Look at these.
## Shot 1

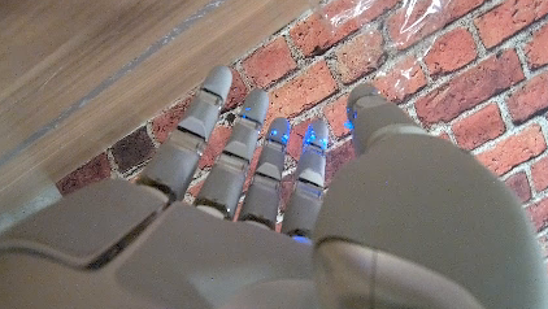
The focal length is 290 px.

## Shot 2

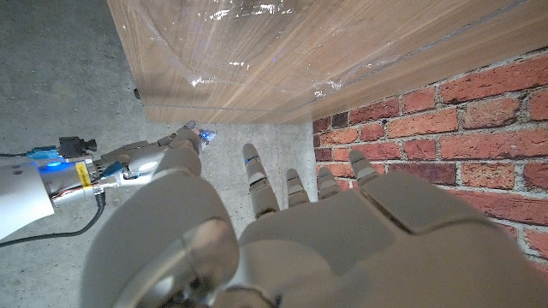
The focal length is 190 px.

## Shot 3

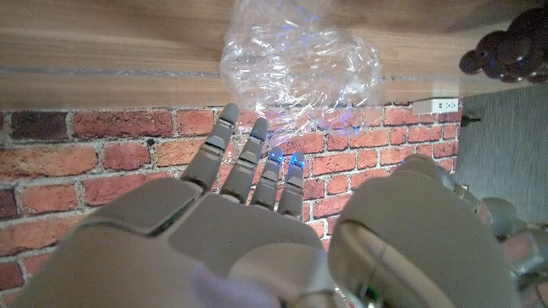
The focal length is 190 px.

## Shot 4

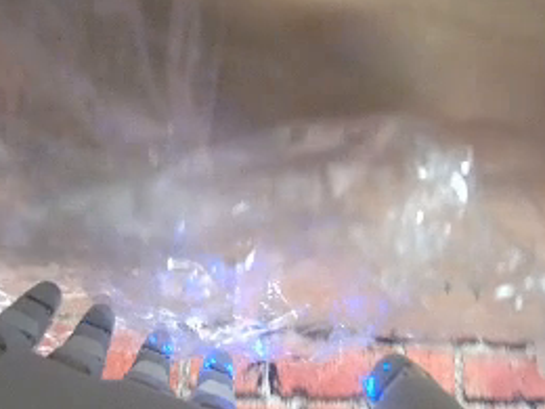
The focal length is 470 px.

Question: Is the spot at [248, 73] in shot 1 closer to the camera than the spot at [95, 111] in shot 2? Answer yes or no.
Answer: yes

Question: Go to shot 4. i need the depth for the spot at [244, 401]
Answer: 49.4 cm

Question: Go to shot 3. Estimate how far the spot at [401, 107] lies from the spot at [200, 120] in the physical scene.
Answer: 70.3 cm

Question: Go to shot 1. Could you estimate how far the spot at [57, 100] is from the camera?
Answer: 24.5 cm

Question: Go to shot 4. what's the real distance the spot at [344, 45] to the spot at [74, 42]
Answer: 4.4 cm

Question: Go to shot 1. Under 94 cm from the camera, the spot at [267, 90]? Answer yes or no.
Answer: yes

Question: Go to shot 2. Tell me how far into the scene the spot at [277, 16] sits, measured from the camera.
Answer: 23.8 cm

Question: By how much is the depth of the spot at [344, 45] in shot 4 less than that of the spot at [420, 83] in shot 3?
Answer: 31.9 cm

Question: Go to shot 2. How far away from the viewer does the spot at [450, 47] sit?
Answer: 35.5 cm

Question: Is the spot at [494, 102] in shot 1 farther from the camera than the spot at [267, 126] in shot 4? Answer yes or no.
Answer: yes

